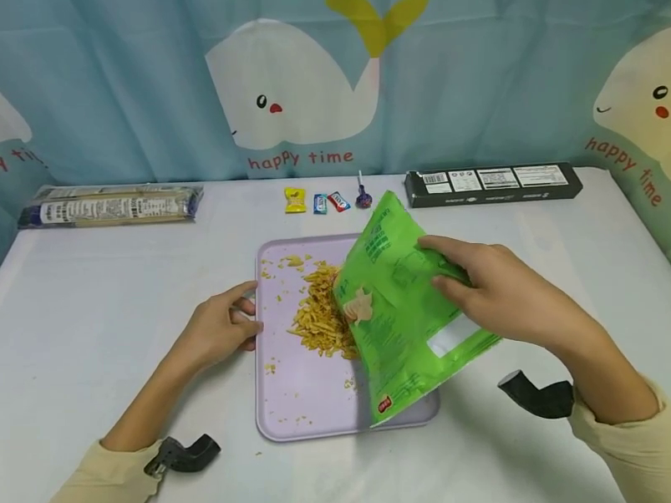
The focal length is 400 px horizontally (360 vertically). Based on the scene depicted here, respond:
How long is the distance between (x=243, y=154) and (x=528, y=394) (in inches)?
20.94

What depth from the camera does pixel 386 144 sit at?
0.655 m

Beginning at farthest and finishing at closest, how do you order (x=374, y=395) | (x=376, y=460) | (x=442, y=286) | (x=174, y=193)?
(x=174, y=193)
(x=376, y=460)
(x=374, y=395)
(x=442, y=286)

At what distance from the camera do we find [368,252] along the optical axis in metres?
0.445

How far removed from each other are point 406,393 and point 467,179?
430 mm

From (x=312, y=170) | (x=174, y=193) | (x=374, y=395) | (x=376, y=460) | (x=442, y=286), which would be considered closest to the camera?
(x=442, y=286)

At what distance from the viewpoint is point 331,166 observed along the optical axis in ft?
2.258

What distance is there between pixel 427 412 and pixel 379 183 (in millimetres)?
429

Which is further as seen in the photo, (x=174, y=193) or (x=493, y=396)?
(x=174, y=193)

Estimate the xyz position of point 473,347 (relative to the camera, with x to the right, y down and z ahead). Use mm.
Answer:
(115, 89, 331)

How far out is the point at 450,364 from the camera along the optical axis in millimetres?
341

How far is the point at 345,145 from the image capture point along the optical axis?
25.67 inches

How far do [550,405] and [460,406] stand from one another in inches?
5.93

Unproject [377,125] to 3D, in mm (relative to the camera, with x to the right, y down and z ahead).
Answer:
(66, -219, 616)

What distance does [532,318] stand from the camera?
277 millimetres

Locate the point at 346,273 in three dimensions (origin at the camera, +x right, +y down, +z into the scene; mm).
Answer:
(13, 29, 483)

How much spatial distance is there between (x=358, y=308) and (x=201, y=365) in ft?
0.608

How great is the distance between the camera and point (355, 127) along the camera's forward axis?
2.024 ft

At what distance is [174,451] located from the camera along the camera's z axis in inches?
16.07

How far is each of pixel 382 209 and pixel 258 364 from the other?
266 millimetres

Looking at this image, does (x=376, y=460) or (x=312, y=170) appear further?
(x=312, y=170)

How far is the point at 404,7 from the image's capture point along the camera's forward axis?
452 mm

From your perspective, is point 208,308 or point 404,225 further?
point 208,308
